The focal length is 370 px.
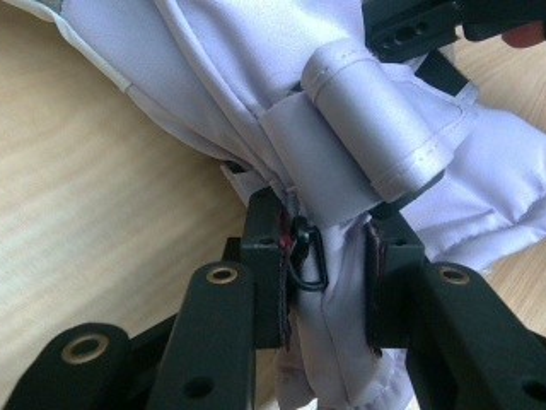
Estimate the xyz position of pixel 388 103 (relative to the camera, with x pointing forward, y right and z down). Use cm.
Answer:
(7.2, 2.3, -2.0)

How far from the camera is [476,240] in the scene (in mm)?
100

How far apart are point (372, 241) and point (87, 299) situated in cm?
8.8

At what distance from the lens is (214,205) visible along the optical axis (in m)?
0.137

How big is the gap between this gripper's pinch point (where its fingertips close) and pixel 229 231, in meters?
0.035

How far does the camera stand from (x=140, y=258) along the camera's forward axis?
12.3 centimetres

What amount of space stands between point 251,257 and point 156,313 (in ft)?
0.189

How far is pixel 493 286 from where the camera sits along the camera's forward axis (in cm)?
15.3

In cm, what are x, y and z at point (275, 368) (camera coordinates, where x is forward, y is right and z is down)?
(9.8, 0.1, 4.3)

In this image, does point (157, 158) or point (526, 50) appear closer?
point (157, 158)

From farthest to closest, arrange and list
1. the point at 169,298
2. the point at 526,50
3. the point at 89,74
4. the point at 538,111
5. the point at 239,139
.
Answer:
the point at 526,50 > the point at 538,111 > the point at 89,74 > the point at 169,298 > the point at 239,139

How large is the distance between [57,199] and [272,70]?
0.087m

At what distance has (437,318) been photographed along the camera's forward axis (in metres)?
0.063

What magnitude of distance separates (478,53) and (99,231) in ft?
0.735

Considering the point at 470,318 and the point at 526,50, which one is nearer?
the point at 470,318

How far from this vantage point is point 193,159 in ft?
0.469

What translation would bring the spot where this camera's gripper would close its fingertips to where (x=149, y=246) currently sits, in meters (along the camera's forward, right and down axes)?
(0.012, -0.054, 0.007)

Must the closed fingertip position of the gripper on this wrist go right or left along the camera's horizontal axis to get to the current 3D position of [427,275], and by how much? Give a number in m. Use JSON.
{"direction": "right", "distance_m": 0.018}

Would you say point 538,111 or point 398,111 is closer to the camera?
point 398,111

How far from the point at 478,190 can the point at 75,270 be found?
12.6 centimetres

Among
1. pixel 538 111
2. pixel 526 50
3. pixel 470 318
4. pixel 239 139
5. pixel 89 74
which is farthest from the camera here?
pixel 526 50

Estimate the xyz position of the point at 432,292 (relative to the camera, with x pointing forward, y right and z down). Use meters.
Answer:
(0.067, 0.029, 0.016)

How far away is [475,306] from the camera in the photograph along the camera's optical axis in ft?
0.205

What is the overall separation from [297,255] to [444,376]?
1.51 inches

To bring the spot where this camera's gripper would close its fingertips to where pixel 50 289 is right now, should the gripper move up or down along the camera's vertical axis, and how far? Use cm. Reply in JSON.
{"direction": "down", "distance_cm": 1.8}

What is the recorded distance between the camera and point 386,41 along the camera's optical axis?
0.098 metres

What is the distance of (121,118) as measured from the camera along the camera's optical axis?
14.2cm
